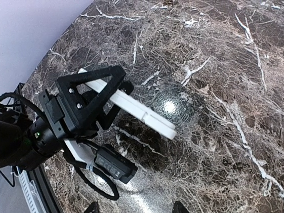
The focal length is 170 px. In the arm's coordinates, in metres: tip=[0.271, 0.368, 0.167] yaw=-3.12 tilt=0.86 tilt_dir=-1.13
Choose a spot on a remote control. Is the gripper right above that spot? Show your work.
Remote control: at (150, 115)
Going straight down, the gripper lands at: (182, 189)
Error right in the image ~ -0.015 m
Error up in the image ~ 0.084 m
Image right, in the arm's axes = (cos(yaw), sin(yaw)) = (cos(-3.12), sin(-3.12)) = (-1.000, -0.022)
Image up, in the arm's axes = (-sin(yaw), cos(yaw)) = (0.022, -1.000)
Move = error right * image right + error up * image up = -0.015 * (-1.000, -0.022) + 0.084 * (0.022, -1.000) = (0.017, -0.084) m
Target = tip + move = (0.271, 0.368) + (0.017, -0.084) = (0.288, 0.284) m
Distance to move = sqrt(0.017**2 + (-0.084)**2) = 0.086 m
Lined up (within 0.02 m)? 0.086 >= 0.02, so no
